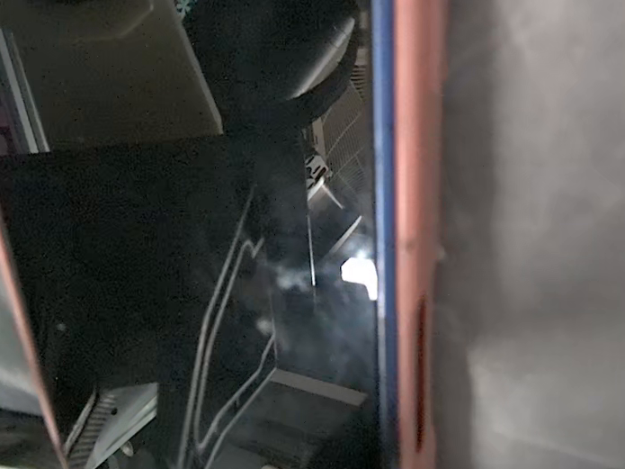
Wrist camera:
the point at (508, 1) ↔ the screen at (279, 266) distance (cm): 4.2
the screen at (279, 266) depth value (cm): 8.3
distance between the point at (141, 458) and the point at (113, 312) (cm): 3.0
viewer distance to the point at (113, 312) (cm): 9.9
